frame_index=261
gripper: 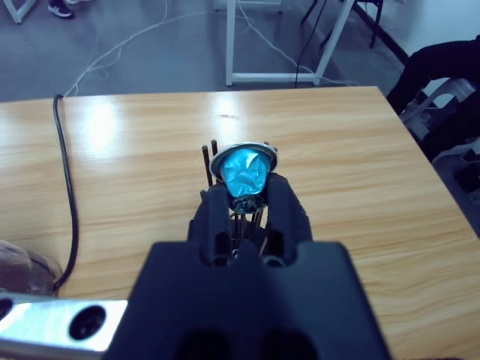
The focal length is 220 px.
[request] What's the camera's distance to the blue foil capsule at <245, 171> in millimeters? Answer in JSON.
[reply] {"value_mm": 109}
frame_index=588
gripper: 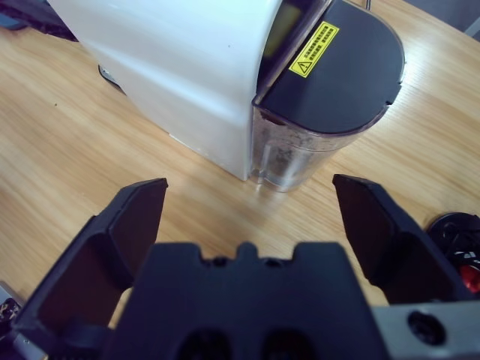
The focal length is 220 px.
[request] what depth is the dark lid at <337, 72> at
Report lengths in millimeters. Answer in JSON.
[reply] {"value_mm": 136}
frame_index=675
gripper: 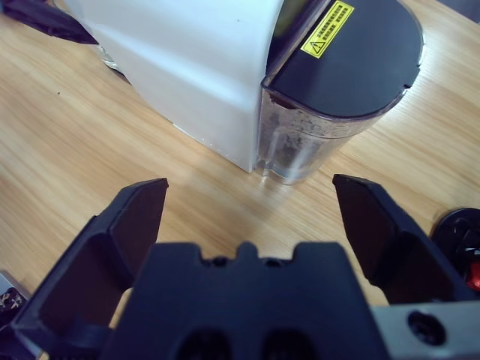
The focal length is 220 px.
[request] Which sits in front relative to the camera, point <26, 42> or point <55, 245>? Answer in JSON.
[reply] {"value": "point <55, 245>"}
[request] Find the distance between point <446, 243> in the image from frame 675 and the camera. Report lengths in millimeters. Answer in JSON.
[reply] {"value_mm": 260}
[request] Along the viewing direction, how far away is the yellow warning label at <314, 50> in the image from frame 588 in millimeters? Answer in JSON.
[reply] {"value_mm": 140}
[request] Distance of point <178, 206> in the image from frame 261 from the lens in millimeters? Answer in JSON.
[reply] {"value_mm": 333}
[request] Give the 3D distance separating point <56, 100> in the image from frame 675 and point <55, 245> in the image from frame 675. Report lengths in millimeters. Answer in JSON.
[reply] {"value_mm": 201}
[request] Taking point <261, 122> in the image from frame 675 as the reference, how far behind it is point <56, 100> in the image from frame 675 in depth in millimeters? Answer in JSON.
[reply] {"value_mm": 148}
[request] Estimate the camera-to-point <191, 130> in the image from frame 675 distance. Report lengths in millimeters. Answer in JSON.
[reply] {"value_mm": 271}
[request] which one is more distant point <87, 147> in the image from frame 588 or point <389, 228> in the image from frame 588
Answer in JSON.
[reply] {"value": "point <87, 147> in the image from frame 588"}
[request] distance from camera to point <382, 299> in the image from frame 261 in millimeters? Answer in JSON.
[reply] {"value_mm": 296}
